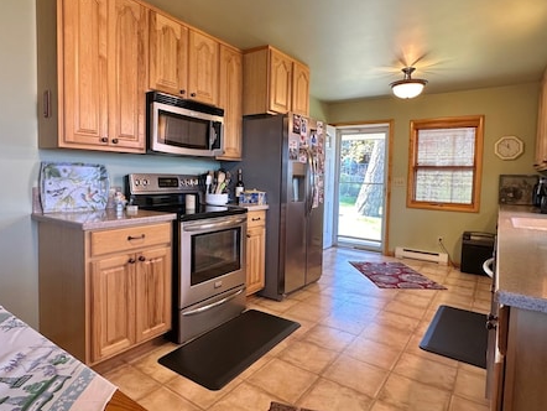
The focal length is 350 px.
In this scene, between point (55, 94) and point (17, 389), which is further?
point (55, 94)

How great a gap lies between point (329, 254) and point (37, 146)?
4214 mm

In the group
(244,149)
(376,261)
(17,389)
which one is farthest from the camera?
(376,261)

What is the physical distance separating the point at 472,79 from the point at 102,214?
4382 mm

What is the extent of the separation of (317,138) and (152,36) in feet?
6.39

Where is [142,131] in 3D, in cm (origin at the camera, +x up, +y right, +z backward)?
(54, -96, -247)

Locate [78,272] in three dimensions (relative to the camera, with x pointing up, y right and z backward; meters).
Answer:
(-0.38, -1.11, -1.92)

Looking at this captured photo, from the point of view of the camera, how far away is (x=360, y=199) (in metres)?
5.83

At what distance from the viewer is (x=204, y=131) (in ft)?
9.60

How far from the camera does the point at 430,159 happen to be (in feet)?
16.8

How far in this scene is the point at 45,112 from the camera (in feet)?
6.85

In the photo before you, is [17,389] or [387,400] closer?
[17,389]

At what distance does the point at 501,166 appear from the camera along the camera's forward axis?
4683 mm

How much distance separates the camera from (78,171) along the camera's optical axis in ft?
7.80

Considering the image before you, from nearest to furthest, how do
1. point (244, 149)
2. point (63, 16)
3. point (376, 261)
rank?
point (63, 16) → point (244, 149) → point (376, 261)

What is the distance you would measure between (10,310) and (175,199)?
1.42m

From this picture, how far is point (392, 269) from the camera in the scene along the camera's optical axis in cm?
467

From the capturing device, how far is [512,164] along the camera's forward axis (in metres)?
4.62

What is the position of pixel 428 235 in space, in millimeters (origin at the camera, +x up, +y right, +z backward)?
(-421, 2195, -5153)

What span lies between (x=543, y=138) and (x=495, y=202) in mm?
1352

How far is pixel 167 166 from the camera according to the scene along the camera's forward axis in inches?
120

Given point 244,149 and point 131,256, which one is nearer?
point 131,256

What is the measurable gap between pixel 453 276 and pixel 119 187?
398 cm
